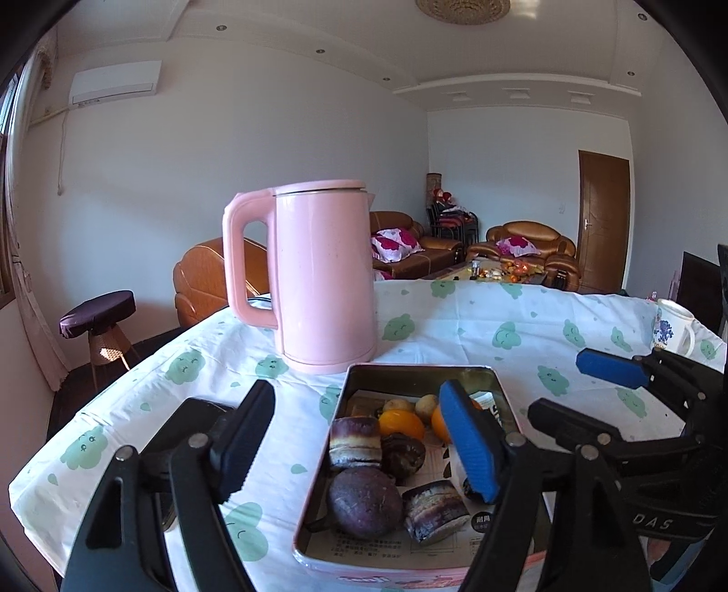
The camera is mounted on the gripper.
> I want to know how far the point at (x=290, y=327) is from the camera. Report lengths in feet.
1.1 ft.
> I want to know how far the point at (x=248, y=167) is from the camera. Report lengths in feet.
7.1 ft.
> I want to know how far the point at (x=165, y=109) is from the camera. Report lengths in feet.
4.6 ft.
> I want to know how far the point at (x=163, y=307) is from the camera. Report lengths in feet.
6.2 ft.
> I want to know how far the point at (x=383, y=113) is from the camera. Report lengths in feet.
10.5 ft.
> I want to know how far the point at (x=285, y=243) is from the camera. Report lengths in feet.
1.0 ft.
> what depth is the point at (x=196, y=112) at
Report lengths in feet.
5.3 ft.
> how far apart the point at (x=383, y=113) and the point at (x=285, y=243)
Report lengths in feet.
13.2 ft.
